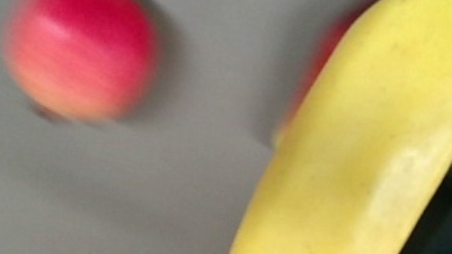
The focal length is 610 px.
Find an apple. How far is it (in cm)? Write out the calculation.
Location: (80, 46)
Opposite edges: (23, 92), (138, 1)
Size in the image = √((138 - 23)² + (92 - 1)²) = 147 px
True size ≈ 7.8 cm
Distance from the camera = focal length · true size / size in the image = 610 · 7.8 / 147 = 32.4 cm
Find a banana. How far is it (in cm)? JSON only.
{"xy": [383, 121], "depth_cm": 13.0}
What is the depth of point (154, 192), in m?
0.406
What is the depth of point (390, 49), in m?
0.131
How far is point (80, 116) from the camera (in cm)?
33.5
